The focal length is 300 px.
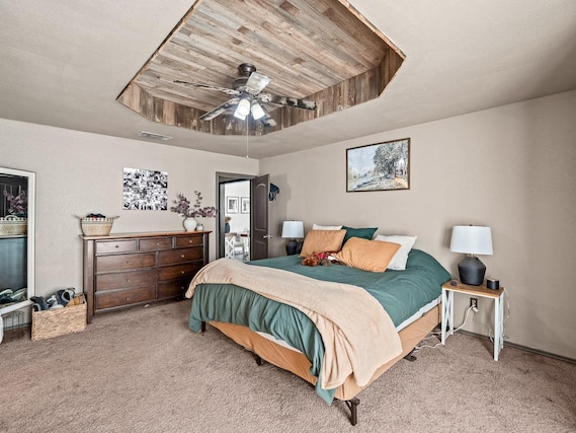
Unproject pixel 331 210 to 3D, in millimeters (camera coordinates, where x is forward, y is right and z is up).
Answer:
(4515, 675, 92)

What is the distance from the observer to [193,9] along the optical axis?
1.57 metres

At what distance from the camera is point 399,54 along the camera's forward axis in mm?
1963

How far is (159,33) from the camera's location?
1.81 metres

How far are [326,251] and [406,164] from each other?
1470mm

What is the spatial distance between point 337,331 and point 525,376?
5.80ft

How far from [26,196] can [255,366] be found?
3.31 m

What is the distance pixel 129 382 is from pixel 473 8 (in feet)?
10.9

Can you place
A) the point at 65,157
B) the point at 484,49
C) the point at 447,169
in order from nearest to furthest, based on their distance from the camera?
the point at 484,49, the point at 447,169, the point at 65,157

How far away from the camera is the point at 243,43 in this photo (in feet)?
7.28

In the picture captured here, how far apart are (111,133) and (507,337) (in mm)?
5205

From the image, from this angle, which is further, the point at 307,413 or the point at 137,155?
the point at 137,155

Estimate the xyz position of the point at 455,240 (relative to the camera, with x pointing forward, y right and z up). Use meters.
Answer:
(2.84, 1.64, -0.24)

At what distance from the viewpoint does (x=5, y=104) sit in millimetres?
3004

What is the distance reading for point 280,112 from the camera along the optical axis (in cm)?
369

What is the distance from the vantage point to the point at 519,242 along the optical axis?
109 inches

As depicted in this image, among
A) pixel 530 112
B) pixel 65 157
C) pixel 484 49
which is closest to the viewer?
pixel 484 49

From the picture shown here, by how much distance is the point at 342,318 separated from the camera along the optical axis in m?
1.83

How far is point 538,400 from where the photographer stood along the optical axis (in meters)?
2.00

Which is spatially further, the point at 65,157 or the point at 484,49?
the point at 65,157

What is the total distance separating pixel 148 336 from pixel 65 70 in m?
2.52

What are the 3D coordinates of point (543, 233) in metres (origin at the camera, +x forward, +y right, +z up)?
(2.65, 2.37, -0.16)

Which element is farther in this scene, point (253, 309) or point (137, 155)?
point (137, 155)
